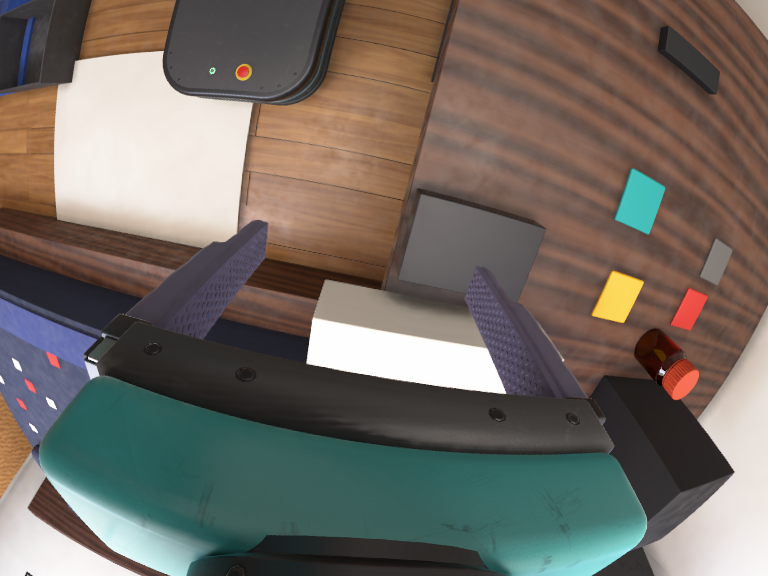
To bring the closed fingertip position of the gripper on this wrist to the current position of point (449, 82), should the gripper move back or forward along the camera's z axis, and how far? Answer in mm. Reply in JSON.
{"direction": "forward", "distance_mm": 171}

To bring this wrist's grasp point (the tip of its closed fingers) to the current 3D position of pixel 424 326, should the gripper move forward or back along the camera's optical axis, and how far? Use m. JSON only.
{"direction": "forward", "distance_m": 0.232}

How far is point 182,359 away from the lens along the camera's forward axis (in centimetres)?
6.7

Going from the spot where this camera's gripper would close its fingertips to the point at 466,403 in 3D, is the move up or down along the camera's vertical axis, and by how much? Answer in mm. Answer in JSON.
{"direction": "down", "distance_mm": 44}

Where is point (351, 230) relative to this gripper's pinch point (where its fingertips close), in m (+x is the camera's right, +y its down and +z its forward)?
(-0.109, -0.191, 1.019)

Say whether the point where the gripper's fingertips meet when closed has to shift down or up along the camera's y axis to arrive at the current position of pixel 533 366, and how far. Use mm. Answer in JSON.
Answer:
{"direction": "down", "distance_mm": 47}

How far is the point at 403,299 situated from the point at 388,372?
11.2 cm

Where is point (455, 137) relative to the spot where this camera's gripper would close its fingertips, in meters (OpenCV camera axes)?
(0.101, -0.178, 0.203)

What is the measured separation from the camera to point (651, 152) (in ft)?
1.33

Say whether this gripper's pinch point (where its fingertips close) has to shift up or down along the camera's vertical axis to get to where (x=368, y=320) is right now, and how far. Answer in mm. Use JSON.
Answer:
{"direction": "down", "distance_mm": 56}

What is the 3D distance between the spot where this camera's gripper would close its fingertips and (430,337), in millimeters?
235

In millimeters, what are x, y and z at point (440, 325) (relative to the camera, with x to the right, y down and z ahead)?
(75, 50, 451)

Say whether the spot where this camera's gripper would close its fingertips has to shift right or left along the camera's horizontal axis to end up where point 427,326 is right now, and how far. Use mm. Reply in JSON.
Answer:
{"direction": "right", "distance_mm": 65}

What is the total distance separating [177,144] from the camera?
1.03 meters

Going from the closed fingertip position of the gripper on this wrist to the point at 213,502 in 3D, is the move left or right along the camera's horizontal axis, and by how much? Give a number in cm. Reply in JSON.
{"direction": "left", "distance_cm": 1.8}

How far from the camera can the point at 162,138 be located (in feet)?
3.33

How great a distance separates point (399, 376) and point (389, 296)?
11.7 cm

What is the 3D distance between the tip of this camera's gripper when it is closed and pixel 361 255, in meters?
1.07

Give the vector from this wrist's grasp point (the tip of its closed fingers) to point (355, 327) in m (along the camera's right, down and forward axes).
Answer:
(-0.025, 0.063, 0.198)

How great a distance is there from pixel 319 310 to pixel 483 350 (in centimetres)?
21.3
